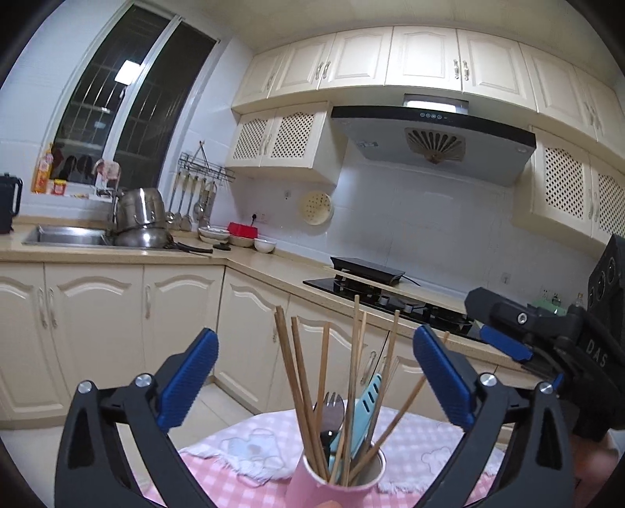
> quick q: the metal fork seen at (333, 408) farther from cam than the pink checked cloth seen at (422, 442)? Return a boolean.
False
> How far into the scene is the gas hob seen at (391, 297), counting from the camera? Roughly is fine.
92 cm
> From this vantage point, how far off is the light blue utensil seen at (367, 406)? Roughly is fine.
21 cm
